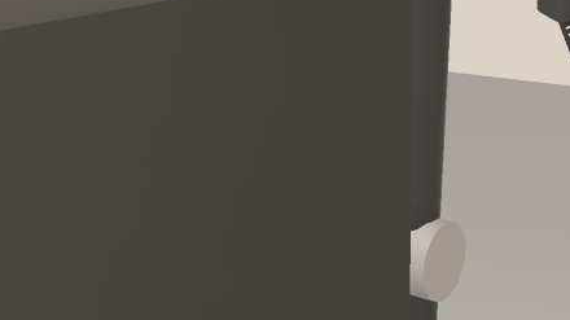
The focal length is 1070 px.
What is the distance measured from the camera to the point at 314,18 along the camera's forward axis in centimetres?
86.1

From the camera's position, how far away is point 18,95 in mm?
654

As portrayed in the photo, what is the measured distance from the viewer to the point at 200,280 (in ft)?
2.659

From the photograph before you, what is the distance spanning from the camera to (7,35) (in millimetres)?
640

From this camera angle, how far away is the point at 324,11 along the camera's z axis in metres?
0.869

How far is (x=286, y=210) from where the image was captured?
877 mm

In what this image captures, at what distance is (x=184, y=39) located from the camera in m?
0.753
